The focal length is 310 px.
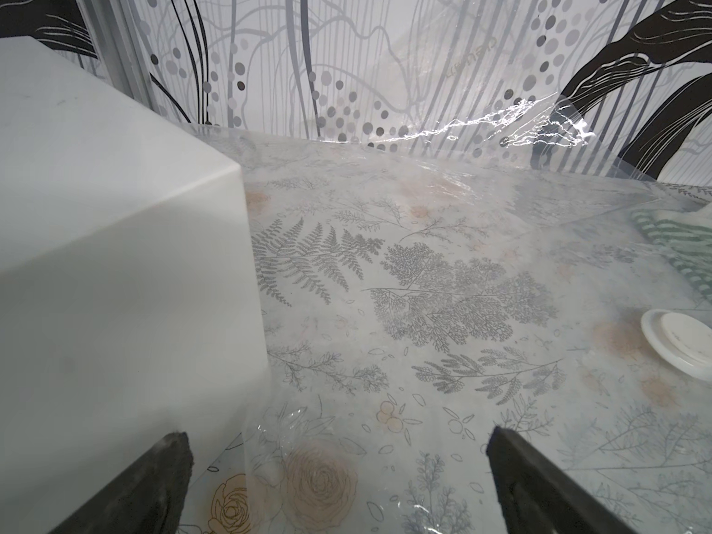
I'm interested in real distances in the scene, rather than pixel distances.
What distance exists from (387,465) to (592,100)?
474 millimetres

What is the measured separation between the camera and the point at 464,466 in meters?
0.177

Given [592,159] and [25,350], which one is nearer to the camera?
[25,350]

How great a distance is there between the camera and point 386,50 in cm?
38.4

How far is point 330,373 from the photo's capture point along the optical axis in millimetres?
200

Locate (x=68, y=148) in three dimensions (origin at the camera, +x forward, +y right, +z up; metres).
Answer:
(0.081, -0.081, 0.031)

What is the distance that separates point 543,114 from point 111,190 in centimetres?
49.1

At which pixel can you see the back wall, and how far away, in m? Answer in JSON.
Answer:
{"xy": [270, 61], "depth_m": 0.391}

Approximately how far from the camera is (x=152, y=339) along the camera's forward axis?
0.276ft

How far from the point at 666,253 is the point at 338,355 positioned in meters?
0.354

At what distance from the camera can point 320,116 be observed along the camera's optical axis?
42.2 cm

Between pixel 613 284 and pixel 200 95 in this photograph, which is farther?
pixel 200 95

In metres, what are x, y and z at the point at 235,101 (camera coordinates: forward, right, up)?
(0.413, -0.166, 0.212)

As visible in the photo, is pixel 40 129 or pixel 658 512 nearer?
pixel 40 129

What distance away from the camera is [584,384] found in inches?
8.81

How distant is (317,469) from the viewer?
0.537 feet

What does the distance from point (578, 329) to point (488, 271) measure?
0.248 ft

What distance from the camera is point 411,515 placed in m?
0.158
